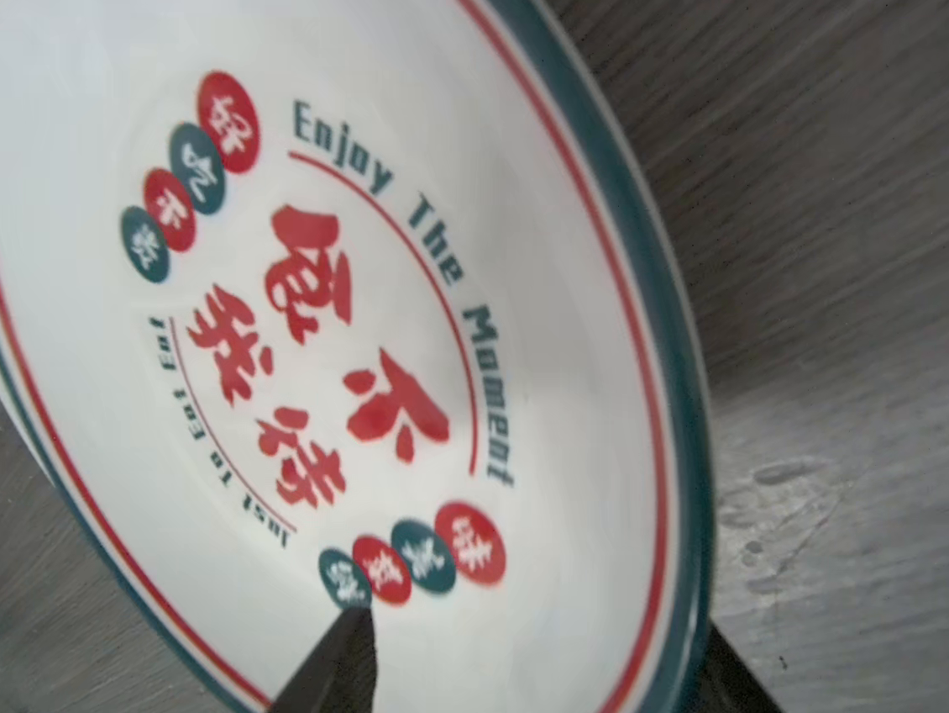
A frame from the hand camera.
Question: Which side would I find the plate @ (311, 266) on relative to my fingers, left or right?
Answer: Confirmed: left.

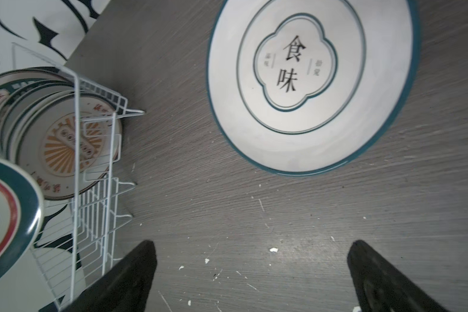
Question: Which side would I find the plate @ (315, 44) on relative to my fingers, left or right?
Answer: Confirmed: right.

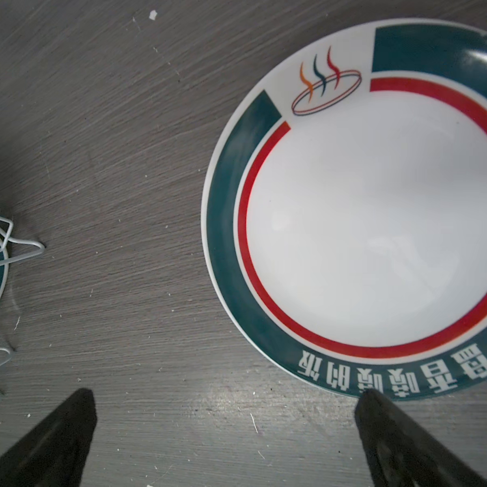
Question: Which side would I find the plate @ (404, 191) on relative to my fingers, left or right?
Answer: Confirmed: right.

